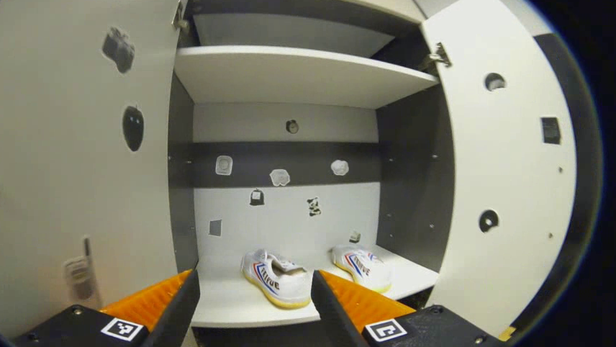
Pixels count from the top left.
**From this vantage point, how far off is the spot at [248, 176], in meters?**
Somewhere near 0.496 meters.

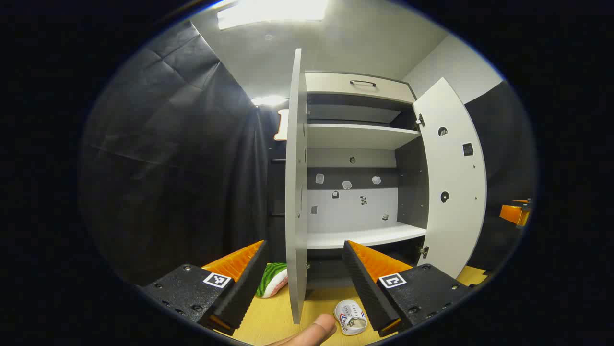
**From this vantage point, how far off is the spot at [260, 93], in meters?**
Somewhere near 1.033 meters.

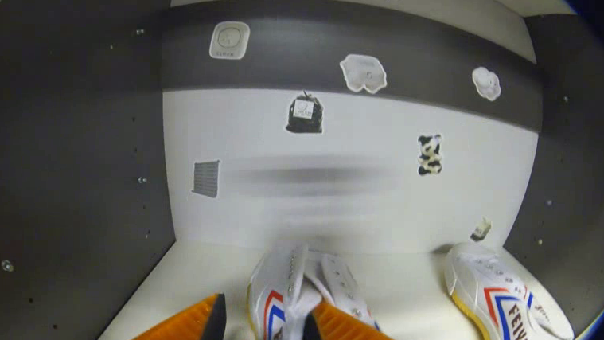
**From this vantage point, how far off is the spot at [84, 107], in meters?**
Somewhere near 0.115 meters.

